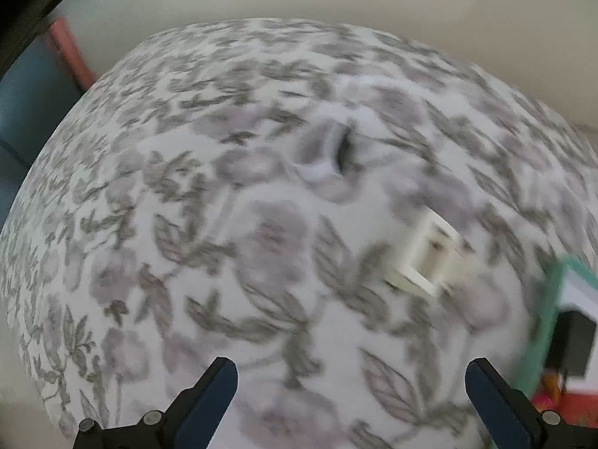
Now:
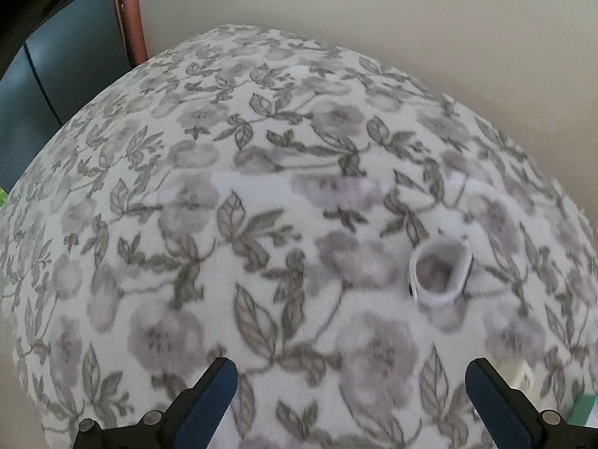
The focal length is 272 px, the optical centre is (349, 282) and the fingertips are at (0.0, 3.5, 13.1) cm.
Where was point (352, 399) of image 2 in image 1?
[246, 281]
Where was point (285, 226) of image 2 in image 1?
[190, 160]
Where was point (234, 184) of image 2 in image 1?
[153, 145]
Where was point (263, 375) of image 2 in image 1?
[175, 277]
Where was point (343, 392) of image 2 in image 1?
[239, 276]
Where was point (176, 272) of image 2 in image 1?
[117, 223]
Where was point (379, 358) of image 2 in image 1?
[268, 238]
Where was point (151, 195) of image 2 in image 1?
[99, 178]
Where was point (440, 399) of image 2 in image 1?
[340, 269]
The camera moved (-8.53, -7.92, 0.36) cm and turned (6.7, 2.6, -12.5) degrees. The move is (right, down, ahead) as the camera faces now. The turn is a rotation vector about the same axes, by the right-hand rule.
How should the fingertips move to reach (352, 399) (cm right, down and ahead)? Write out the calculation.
Match in image 1: (246, 281)
Lens distortion: small
Corrected for the turn = (246, 281) rotated by (-6.7, -2.6, 12.5) degrees = (231, 289)
Disparity in x = 231 - 352 = -121 px
Pixels from centre = 231 - 349 = -118 px
Depth = (focal length · move right - pixels from centre · move ahead) / disparity = (272 · (-8.53) - (-118) · 0.36) / (-121) = (-2320.16 - (-42.48)) / (-121) = -2277.68 / (-121) = 18.8 cm
Right of the camera ≈ 0.2 cm
Down from the camera ≈ 8.6 cm
From the fingertips = (right, down, depth) - fingertips = (0.2, 8.6, 18.8) - (0.0, 3.5, 13.1) = (0.2, 5.1, 5.7) cm
If I closed now, would that point be between the fingertips? no
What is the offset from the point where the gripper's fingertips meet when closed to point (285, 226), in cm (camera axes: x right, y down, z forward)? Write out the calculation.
Match in image 1: (190, 160)
Lens distortion: too large to triangulate
Estimated depth ≈ 21.5 cm
Right of the camera ≈ -5.2 cm
Down from the camera ≈ -4.6 cm
From the fingertips = (right, down, depth) - fingertips = (-5.2, -4.6, 21.5) - (0.0, 3.5, 13.1) = (-5.2, -8.1, 8.4) cm
If I closed now, would that point be between the fingertips? no
